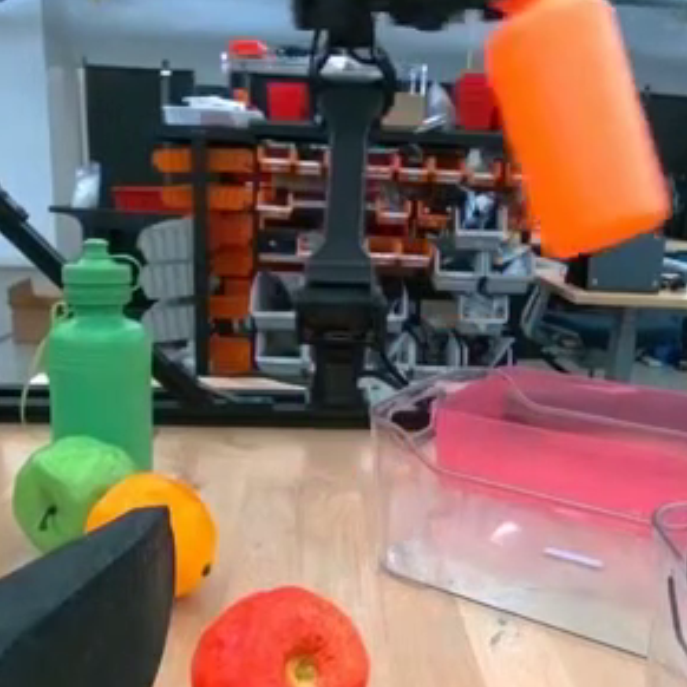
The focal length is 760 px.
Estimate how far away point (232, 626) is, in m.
0.313
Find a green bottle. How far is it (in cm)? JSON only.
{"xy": [97, 355], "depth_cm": 50.0}
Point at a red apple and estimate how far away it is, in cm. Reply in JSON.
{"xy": [282, 655], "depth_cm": 30.4}
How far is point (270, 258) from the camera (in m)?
2.809
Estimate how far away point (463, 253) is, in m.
2.516
